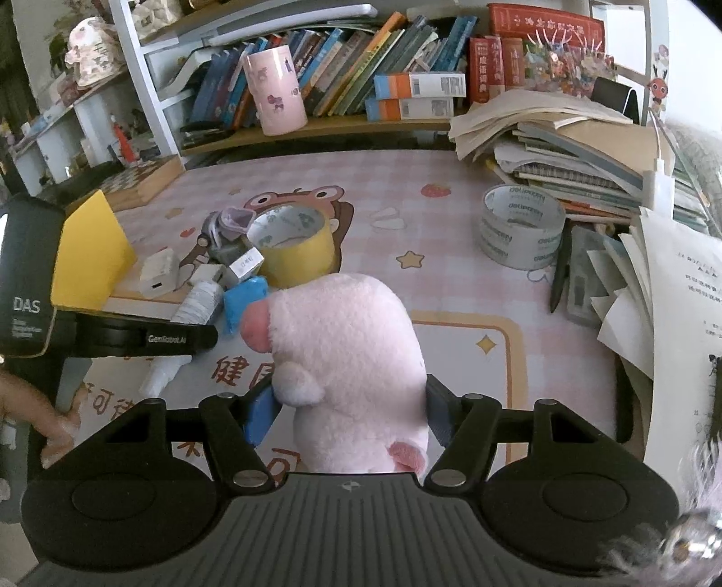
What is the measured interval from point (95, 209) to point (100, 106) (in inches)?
31.28

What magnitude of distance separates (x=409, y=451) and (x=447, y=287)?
7.25 inches

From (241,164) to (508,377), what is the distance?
57.5 cm

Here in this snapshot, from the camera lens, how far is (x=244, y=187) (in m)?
0.496

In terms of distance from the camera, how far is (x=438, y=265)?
293 mm

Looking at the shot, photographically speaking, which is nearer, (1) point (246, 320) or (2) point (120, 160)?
(1) point (246, 320)

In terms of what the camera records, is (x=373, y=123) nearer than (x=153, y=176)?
Yes

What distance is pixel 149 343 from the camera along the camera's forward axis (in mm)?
164

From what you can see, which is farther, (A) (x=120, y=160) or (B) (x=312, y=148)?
(A) (x=120, y=160)

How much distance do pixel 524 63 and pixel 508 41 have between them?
54 mm

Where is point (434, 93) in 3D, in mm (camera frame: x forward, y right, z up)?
(445, 136, 324)

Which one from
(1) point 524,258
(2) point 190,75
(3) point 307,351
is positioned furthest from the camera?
(2) point 190,75

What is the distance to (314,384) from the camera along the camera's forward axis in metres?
0.115

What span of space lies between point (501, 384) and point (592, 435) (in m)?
0.151

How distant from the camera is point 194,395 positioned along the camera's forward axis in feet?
0.776

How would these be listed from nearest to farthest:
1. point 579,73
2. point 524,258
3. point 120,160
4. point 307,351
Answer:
point 307,351
point 524,258
point 579,73
point 120,160

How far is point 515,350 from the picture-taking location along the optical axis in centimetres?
21.9

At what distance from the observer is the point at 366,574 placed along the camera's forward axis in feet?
0.115

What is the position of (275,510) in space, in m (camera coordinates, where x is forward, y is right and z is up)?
(0.048, -0.012, -0.035)

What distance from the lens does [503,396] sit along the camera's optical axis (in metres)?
0.197

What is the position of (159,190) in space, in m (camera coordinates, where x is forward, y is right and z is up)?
(0.585, -0.385, 0.223)

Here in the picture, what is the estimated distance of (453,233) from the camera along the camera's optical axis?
32.3cm

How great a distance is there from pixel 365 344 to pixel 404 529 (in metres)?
0.077
